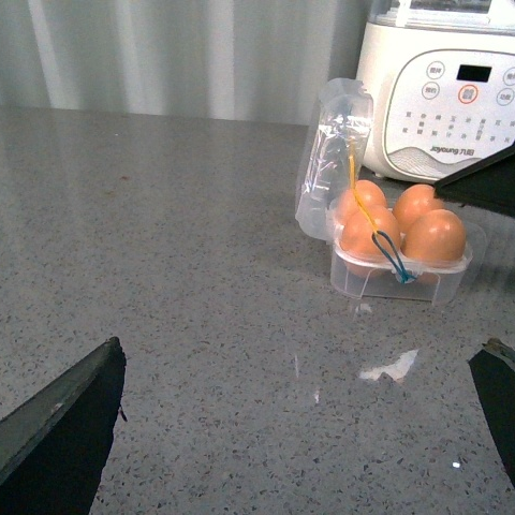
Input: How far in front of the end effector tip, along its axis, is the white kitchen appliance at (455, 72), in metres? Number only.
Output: 0.396
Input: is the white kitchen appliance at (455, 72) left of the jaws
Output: no
